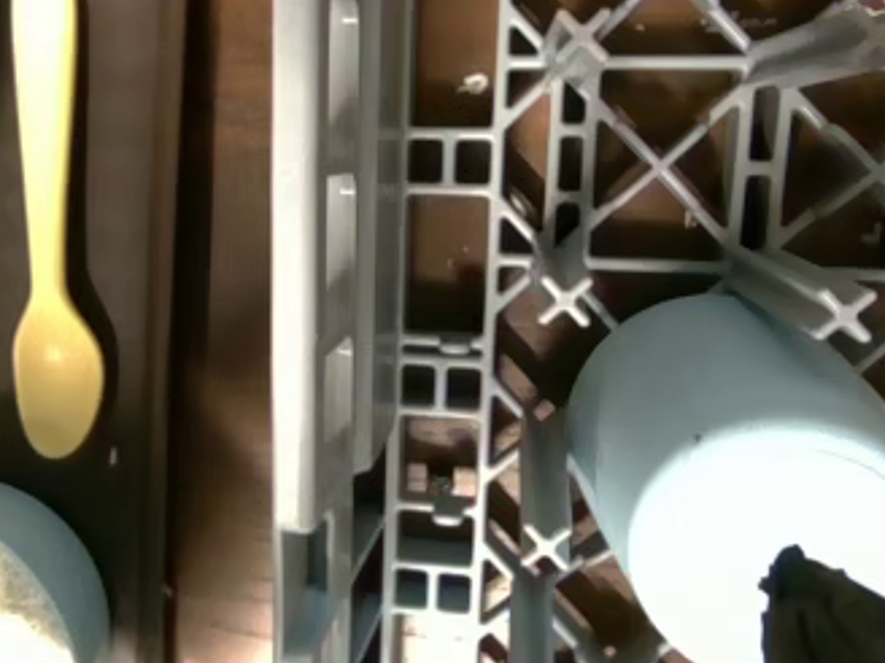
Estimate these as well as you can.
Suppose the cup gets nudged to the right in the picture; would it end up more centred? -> no
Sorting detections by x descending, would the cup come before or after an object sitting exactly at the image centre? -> before
